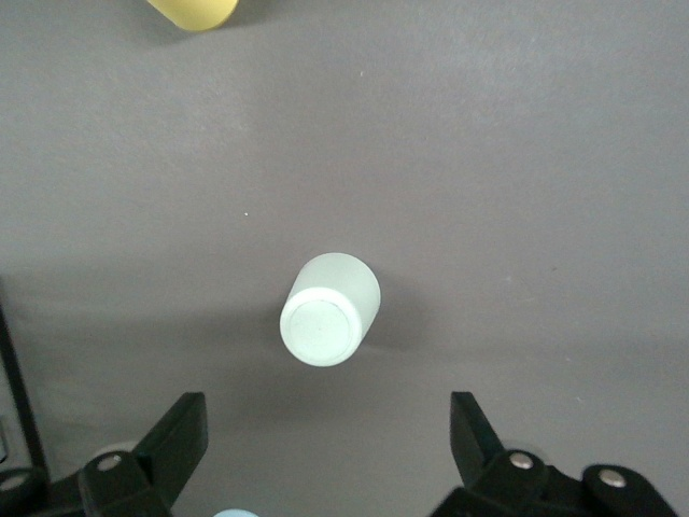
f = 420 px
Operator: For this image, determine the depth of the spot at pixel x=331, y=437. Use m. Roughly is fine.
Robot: I'd say 0.39 meters.
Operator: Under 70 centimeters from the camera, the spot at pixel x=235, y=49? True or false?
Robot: True.
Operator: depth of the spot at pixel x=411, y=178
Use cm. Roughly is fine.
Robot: Approximately 34 centimeters.
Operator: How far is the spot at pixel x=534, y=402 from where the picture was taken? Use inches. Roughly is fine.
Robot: About 14 inches from the camera.
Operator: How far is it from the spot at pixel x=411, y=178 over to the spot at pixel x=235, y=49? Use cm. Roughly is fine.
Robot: They're about 18 centimeters apart.
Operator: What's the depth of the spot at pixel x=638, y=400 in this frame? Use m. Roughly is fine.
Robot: I'd say 0.35 meters.
